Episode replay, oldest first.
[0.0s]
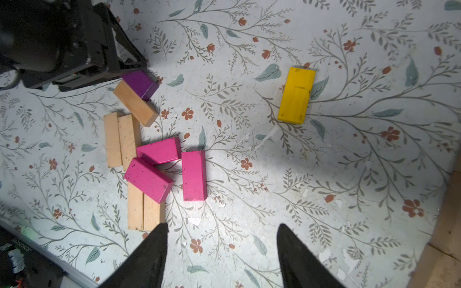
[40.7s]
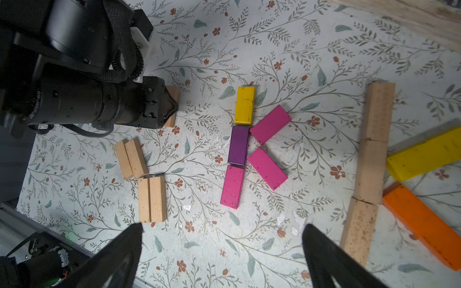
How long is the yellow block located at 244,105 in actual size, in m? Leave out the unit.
0.062

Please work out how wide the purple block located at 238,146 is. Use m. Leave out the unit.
0.030

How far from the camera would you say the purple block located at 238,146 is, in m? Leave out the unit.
0.268

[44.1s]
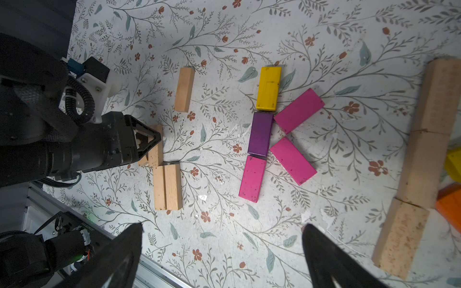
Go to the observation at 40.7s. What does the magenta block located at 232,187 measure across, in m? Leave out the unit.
0.029

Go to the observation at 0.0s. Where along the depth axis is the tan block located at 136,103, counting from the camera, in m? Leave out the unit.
0.235

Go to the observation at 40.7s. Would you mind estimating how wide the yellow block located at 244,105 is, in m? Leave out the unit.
0.030

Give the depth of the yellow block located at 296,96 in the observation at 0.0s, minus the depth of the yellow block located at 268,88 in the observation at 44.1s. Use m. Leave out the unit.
-0.048

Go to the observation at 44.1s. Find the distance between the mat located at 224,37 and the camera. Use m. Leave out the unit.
0.288

